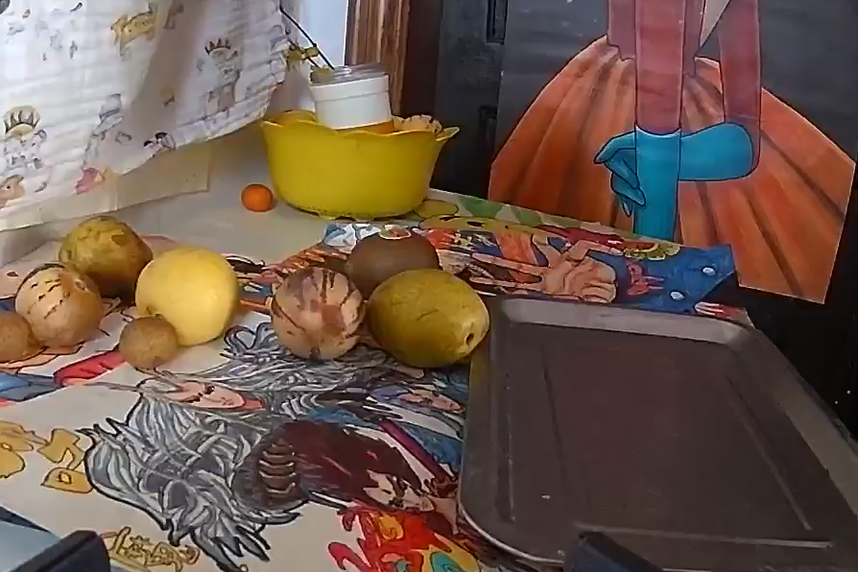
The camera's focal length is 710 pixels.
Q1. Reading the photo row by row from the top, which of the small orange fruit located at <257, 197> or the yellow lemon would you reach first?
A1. the small orange fruit

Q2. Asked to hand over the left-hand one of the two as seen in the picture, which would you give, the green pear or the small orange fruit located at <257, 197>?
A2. the small orange fruit

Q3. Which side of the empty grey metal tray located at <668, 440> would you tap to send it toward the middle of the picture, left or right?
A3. right

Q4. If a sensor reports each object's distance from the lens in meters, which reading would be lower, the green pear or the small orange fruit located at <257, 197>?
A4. the green pear

